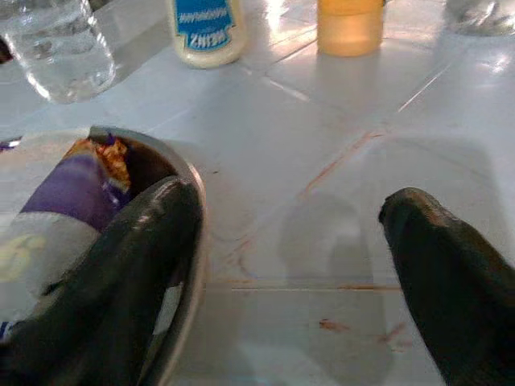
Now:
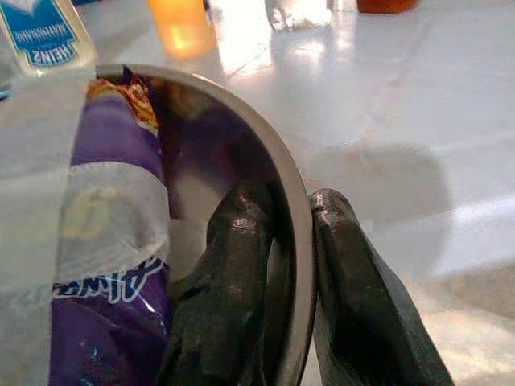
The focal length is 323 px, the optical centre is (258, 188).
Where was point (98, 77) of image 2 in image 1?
moved
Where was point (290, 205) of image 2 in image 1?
moved
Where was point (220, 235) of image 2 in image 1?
on the gripper
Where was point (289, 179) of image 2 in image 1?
moved
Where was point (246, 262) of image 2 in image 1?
on the gripper
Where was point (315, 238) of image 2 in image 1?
on the gripper
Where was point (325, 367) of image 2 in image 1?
on the gripper
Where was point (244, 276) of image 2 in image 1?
on the gripper
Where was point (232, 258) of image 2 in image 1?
on the gripper
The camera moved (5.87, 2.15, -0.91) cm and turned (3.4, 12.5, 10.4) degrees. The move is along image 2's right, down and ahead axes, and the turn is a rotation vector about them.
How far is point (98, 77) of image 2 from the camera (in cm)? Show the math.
Match in image 1: it moved, so can't triangulate
Depth by eye ≈ 13.9 cm
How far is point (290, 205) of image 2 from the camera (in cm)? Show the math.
Match in image 1: it moved, so can't triangulate
Depth by eye ≈ 8.4 cm
